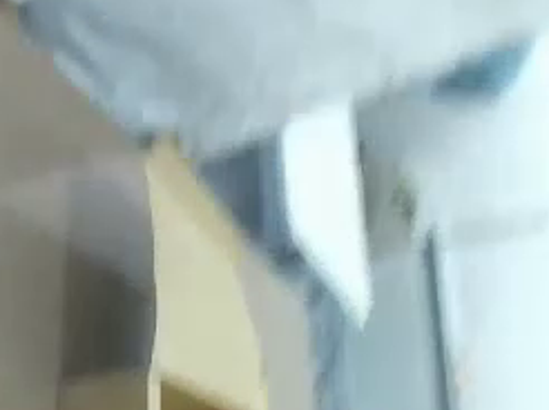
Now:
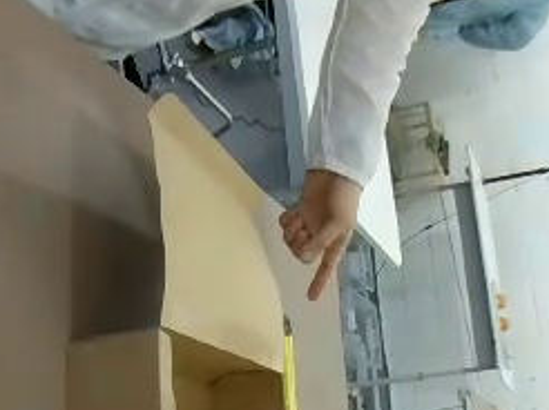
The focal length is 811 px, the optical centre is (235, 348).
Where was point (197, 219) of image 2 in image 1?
[186, 266]
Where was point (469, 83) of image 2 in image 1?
[438, 139]
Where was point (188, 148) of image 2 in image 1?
[180, 200]
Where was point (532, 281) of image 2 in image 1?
[492, 340]
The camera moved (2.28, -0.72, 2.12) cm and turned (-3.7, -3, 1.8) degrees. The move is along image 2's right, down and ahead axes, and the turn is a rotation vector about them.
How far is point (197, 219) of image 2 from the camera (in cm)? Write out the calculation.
In image 1: (186, 266)
Lens distortion: small
With the camera's turn undone = (186, 266) rotated by (3.7, 3, -1.8) degrees = (225, 214)
Disparity in x = 225 - 197 = 28 px
Pixels from centre = 225 - 235 = -10 px
Depth = (focal length * move right - pixels from centre * move ahead) / disparity = (811 * 2.28 - (-10) * 2.12) / 28 = (1849.08 - (-21.2)) / 28 = 1870.28 / 28 = 66.8 cm
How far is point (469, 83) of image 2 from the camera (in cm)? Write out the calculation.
In image 1: (438, 139)
Lens distortion: too large to triangulate
Depth ≈ 454.3 cm
